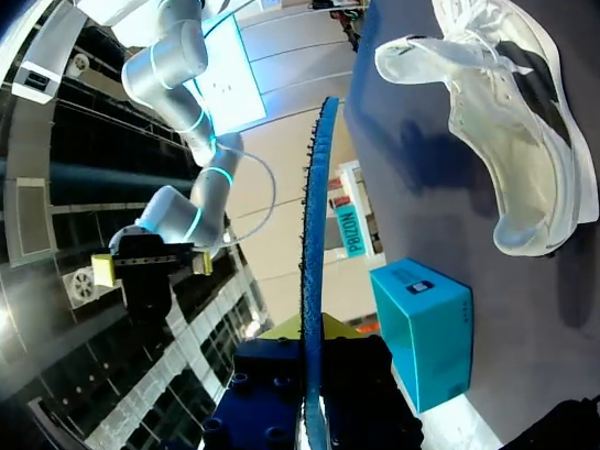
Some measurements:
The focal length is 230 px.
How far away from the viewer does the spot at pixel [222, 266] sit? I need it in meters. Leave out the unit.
7.141
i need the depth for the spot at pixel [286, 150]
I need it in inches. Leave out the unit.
85.5
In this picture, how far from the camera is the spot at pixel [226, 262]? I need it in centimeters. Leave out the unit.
734.0
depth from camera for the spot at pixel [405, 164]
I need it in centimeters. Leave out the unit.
52.3
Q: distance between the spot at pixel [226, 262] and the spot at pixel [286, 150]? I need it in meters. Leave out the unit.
5.985
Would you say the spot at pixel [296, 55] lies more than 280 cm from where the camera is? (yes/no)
No.
